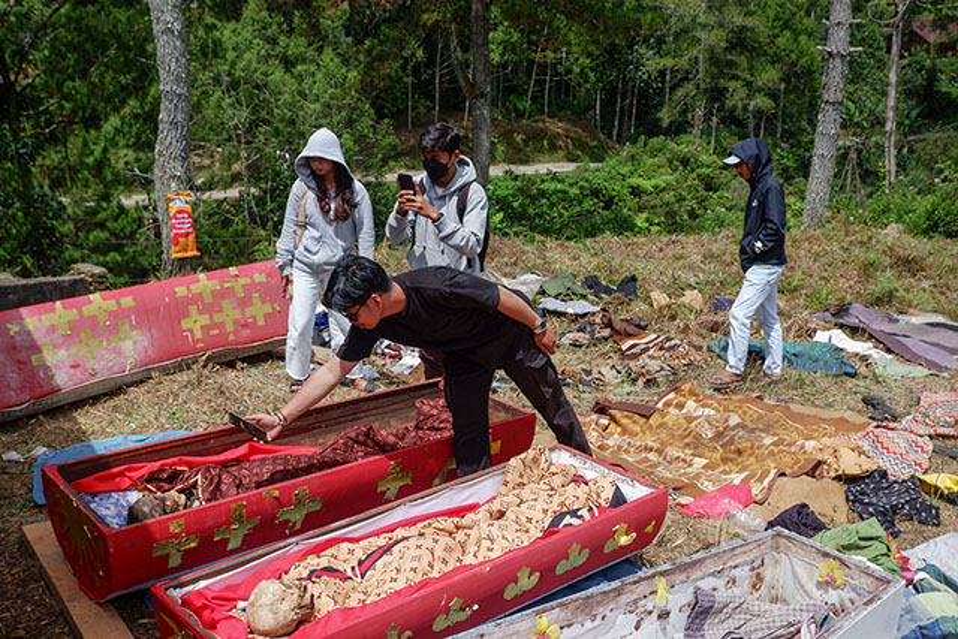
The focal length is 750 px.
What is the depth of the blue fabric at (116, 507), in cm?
362.7
